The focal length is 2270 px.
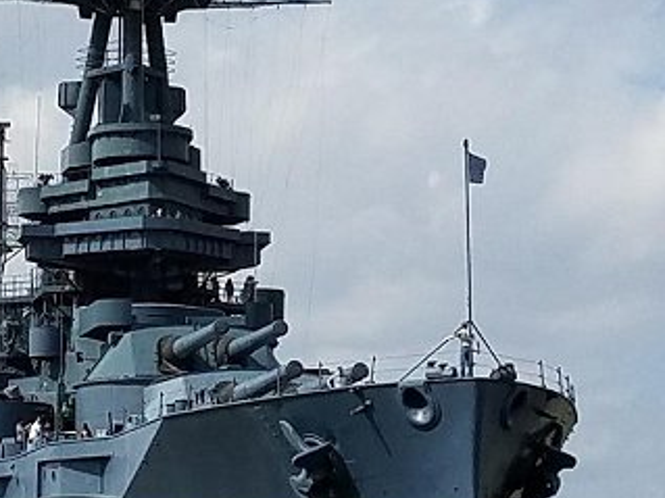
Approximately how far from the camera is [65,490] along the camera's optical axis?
1480 inches

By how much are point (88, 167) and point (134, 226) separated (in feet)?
8.96

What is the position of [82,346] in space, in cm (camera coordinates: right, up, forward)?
(-469, -184, 4256)

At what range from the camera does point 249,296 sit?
4528 centimetres

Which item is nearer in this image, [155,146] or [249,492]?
[249,492]

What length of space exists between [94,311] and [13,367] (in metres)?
4.64

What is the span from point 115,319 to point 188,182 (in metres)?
4.25

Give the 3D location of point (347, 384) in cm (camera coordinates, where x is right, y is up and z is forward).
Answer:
(22, -202, 3401)

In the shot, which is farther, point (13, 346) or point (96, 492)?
point (13, 346)

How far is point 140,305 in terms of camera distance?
42594 mm

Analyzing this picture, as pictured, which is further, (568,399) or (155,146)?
(155,146)

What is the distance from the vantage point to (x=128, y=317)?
42376 mm

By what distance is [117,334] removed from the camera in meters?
42.1

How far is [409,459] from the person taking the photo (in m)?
33.5

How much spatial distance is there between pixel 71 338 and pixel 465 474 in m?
12.7

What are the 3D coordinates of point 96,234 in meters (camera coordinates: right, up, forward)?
(-4.60, 0.28, 44.27)

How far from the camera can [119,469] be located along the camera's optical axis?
36.5 meters

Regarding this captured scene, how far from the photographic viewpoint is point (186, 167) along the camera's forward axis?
1784 inches

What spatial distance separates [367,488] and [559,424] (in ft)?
15.0

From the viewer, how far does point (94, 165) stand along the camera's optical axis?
149 ft

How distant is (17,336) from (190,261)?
5.00m
